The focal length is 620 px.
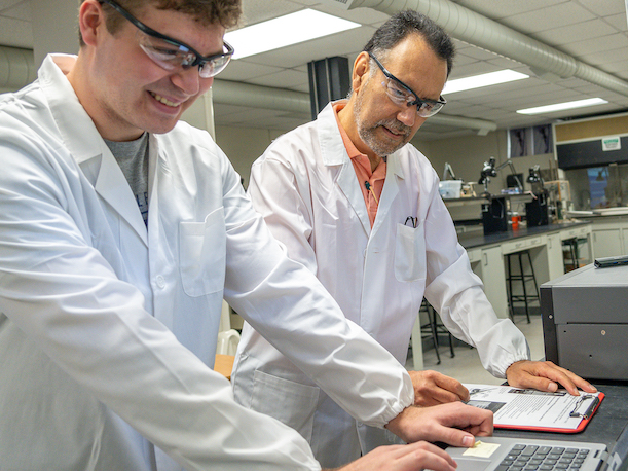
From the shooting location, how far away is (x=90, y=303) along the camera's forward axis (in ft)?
2.58

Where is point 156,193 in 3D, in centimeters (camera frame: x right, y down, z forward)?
(-26, -7, 107)

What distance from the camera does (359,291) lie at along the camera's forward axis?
1.48 m

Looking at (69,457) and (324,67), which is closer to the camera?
(69,457)

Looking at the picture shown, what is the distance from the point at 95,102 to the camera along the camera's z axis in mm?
989

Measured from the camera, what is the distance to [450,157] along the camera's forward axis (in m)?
11.6

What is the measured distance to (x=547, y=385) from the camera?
1171 mm

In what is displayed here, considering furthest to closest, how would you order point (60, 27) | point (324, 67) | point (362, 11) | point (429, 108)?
point (324, 67) → point (362, 11) → point (60, 27) → point (429, 108)

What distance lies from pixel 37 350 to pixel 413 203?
96cm

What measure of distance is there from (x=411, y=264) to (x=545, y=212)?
5.93 meters

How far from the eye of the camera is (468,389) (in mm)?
1240

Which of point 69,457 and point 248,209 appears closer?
point 69,457

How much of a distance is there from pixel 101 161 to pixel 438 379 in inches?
27.9

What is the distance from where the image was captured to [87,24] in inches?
35.1

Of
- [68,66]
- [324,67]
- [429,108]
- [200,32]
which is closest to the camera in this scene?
[200,32]

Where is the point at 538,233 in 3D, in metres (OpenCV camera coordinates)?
(2.20, -0.01, 5.94)

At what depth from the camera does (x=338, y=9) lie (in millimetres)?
4213

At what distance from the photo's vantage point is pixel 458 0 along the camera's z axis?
432 cm

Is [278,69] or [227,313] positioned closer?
[227,313]

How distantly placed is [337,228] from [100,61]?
71 centimetres

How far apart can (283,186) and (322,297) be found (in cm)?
41

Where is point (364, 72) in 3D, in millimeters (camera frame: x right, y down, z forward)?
(124, -399, 1501)

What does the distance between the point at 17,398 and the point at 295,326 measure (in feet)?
1.36
